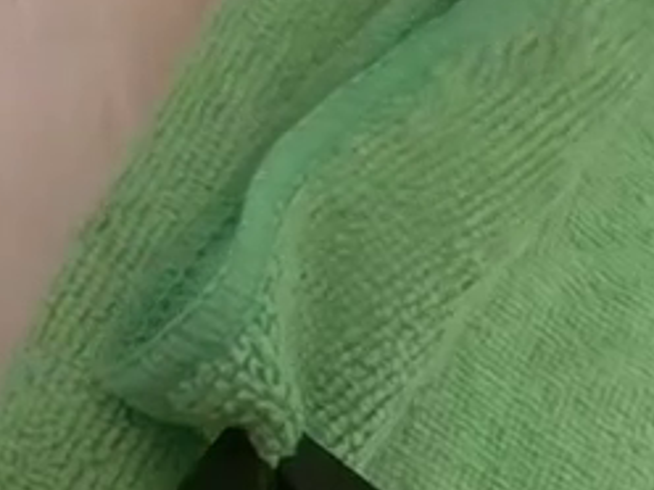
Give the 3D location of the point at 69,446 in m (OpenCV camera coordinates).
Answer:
(-0.039, 0.031, 0.125)

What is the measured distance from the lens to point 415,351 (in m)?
0.145

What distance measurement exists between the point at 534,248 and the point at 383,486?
0.053 meters

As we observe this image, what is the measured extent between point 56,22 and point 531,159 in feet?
0.288

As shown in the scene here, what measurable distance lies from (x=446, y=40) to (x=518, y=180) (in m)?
0.028

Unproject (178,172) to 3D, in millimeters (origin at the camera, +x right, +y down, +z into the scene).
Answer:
(-25, -12, 143)

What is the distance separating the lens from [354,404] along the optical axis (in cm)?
13.8

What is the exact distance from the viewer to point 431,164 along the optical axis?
15.5 cm

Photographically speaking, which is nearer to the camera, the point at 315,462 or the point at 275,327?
the point at 315,462

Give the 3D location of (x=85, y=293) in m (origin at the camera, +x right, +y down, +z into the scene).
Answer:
(-0.038, 0.008, 0.132)

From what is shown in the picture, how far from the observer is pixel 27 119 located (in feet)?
0.460

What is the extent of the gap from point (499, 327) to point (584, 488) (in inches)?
1.32

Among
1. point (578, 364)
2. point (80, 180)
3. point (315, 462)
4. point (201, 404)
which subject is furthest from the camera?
point (578, 364)

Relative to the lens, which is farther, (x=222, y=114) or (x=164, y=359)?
(x=222, y=114)

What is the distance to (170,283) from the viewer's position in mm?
134

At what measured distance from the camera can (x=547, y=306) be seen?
0.545ft

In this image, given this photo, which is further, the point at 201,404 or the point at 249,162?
the point at 249,162

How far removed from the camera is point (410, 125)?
0.155 meters

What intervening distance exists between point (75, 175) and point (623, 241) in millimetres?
105

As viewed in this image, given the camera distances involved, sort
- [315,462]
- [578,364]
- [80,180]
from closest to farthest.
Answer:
[315,462]
[80,180]
[578,364]

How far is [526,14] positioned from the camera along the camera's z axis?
168mm

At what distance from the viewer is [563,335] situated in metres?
0.167
